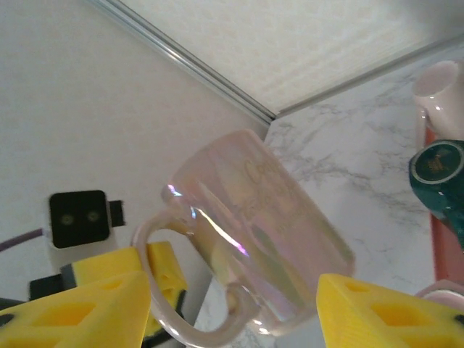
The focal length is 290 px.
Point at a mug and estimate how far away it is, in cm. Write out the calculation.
Pixel: (264, 239)
Edges: (168, 182), (292, 328)
Size in pixels = sqrt((292 - 168)^2 + (328 - 182)^2) = 192 px
Actual size: about 11.0 cm
Depth = focal length * actual size / size in pixels = 290 * 11.0 / 192 = 16.6 cm
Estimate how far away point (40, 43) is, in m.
0.638
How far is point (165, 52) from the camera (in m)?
0.788
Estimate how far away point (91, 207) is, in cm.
22.0
